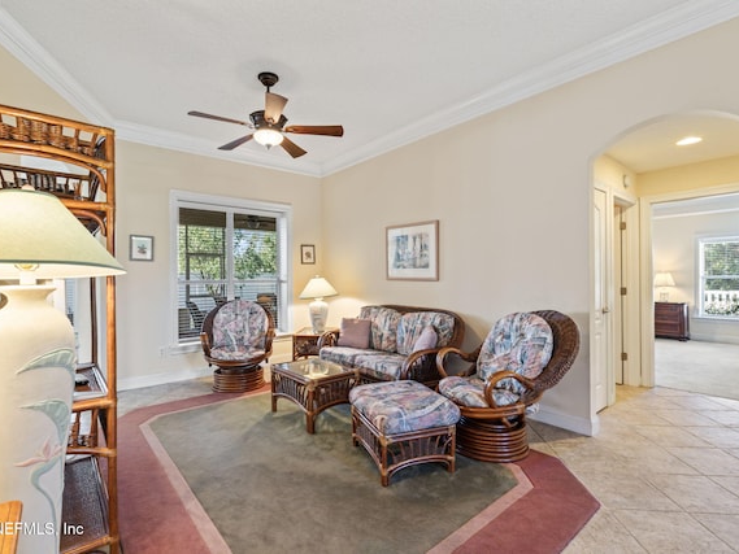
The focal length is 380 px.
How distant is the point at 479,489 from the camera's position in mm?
2312

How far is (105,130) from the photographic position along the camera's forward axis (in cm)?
167

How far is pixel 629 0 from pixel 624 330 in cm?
346

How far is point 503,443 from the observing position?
105 inches

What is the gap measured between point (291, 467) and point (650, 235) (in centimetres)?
458

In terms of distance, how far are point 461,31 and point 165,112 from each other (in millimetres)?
3070

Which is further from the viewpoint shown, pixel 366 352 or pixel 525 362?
pixel 366 352

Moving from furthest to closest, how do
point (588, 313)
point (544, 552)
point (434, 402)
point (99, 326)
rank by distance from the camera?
point (99, 326)
point (588, 313)
point (434, 402)
point (544, 552)

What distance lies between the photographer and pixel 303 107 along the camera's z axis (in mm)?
3852

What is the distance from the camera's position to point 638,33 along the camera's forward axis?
2.73m

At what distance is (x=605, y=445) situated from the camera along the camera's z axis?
2.93 metres

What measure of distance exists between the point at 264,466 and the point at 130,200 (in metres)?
3.47

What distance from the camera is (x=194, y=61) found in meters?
2.99

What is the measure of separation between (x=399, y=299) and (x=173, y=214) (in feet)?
9.89

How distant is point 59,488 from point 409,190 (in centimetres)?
405

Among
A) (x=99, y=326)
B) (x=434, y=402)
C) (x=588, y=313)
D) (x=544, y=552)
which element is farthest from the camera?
(x=99, y=326)

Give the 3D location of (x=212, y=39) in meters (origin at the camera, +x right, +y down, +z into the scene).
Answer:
(-1.16, -1.75, 2.72)

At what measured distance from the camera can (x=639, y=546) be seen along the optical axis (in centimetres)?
185

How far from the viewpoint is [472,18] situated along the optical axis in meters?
2.59

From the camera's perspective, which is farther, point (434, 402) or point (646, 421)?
point (646, 421)

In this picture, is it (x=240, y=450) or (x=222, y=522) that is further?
(x=240, y=450)

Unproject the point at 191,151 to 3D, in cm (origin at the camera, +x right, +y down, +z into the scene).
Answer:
(-228, -161, 471)

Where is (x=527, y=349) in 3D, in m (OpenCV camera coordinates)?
(1.21, 0.56, 2.92)
